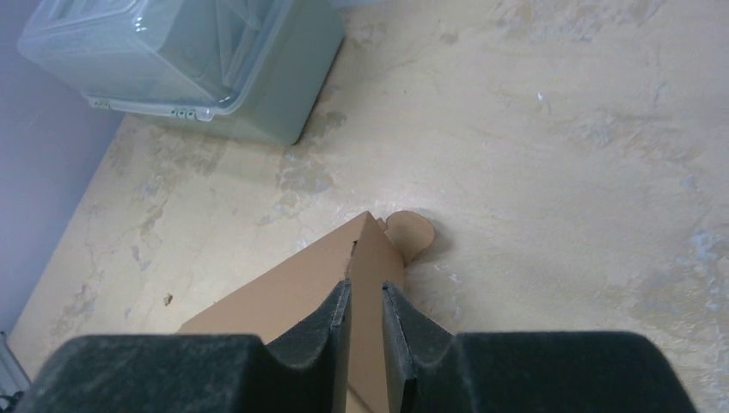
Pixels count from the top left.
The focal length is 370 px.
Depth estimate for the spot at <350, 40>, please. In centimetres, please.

50.4 cm

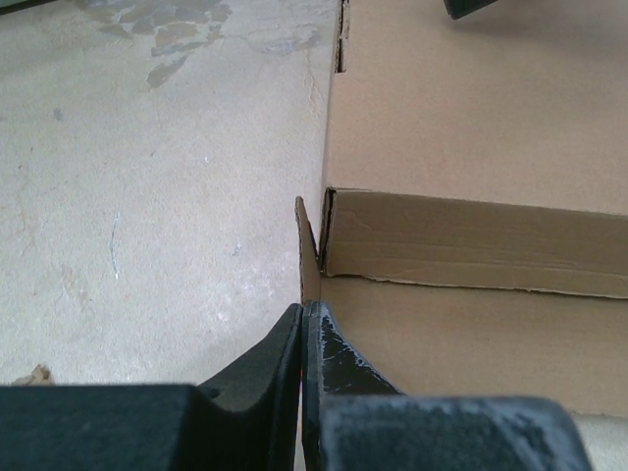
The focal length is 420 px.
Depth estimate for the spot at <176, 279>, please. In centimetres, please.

19.8 cm

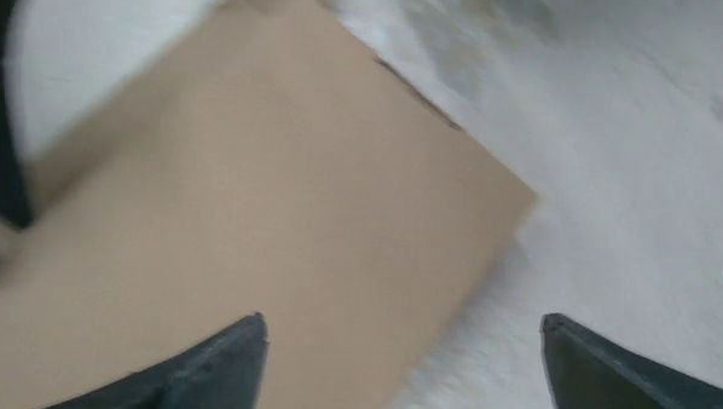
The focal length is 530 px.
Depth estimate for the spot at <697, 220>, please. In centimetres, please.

37.2 cm

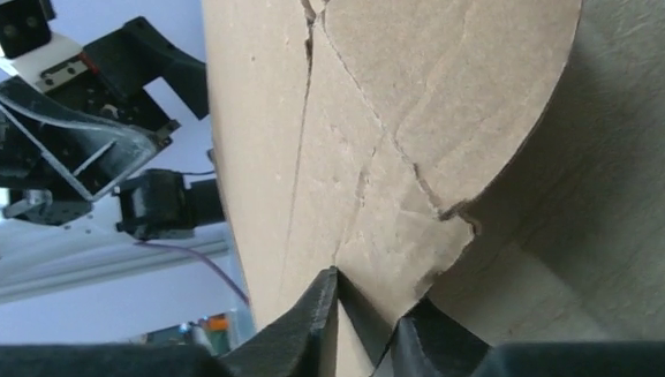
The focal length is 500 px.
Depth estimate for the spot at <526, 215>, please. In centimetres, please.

15.1 cm

